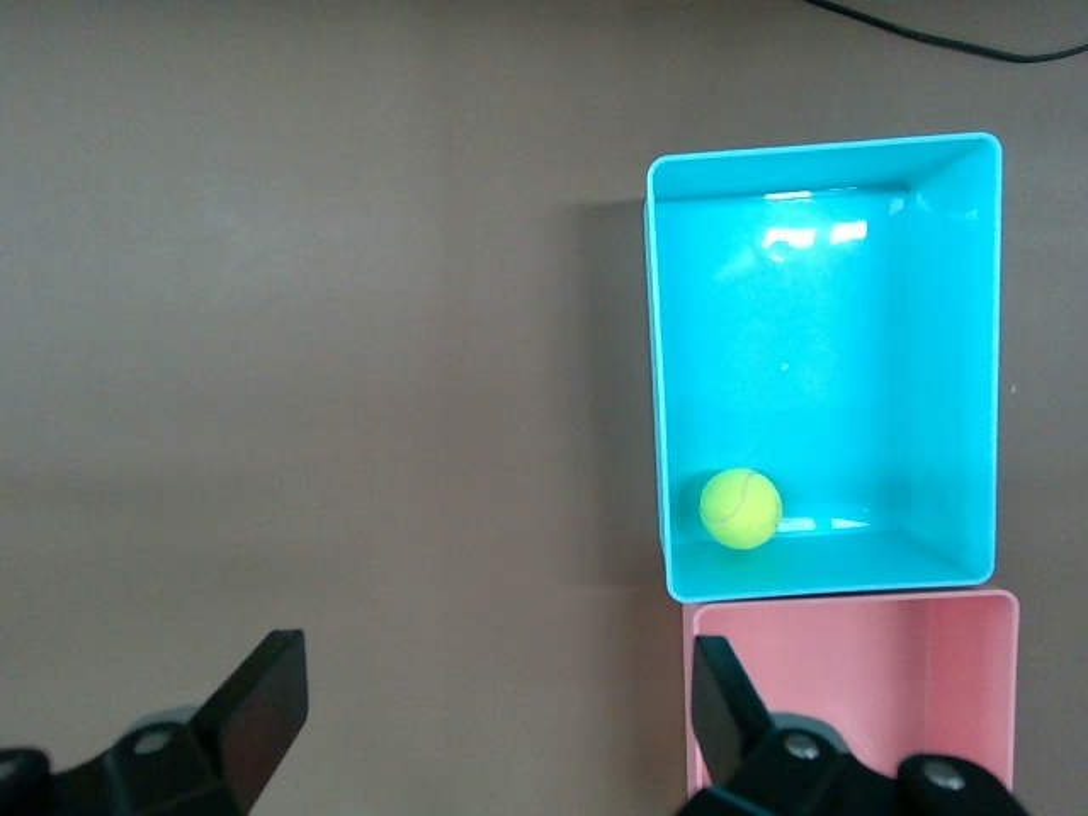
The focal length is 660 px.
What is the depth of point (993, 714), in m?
0.514
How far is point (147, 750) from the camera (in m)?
0.103
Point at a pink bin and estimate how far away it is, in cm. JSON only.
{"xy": [850, 680], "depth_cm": 59.5}
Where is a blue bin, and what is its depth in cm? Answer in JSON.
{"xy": [816, 340], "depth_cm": 56.0}
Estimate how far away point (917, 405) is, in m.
0.552
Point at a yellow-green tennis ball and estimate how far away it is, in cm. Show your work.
Position in the image: (742, 509)
Endpoints: (711, 478), (769, 537)
Size in the image = √((769 - 711)² + (537 - 478)²) = 83 px
Physical size ≈ 6.6 cm
Depth = focal length × physical size / size in the image = 660 × 6.6 / 83 = 52.5 cm
